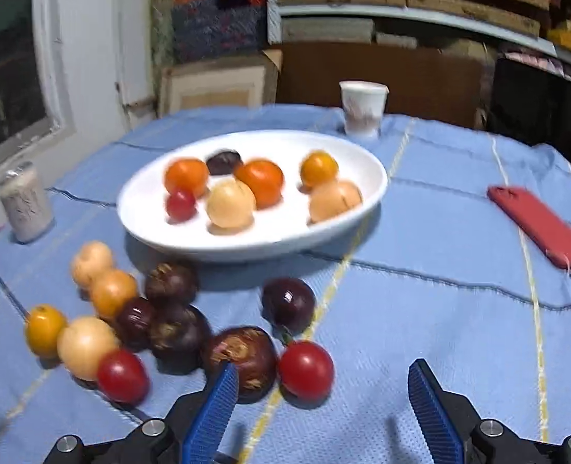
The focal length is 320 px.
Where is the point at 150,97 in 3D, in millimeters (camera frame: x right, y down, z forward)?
(-730, -736, 1498)

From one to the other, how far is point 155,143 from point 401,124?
43.9 cm

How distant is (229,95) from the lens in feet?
4.473

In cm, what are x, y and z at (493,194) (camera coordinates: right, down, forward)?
(23.8, -5.3, 31.6)

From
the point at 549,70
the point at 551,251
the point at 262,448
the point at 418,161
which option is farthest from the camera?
the point at 549,70

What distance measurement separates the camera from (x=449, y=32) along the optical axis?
1009 mm

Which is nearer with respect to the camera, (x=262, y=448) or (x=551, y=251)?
(x=262, y=448)

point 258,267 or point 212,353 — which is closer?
point 212,353

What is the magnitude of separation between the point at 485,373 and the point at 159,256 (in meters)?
0.261

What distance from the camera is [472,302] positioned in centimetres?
19.5

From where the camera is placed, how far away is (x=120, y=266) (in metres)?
0.258

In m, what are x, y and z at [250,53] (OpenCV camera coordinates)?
(-0.189, -0.875, 1.381)

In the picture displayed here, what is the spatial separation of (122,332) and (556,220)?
1.408 ft

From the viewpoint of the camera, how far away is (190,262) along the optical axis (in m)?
0.224

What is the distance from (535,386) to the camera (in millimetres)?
131

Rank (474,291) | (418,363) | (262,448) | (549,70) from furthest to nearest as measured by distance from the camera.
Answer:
(549,70), (474,291), (262,448), (418,363)

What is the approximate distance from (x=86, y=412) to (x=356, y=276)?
208 mm

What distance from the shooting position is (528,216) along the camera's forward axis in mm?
275

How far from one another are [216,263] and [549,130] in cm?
126.6

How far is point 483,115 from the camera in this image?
1.037 m

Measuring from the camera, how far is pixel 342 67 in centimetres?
118.7

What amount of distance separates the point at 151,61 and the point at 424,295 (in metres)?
1.753

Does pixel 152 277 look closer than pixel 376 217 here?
Yes
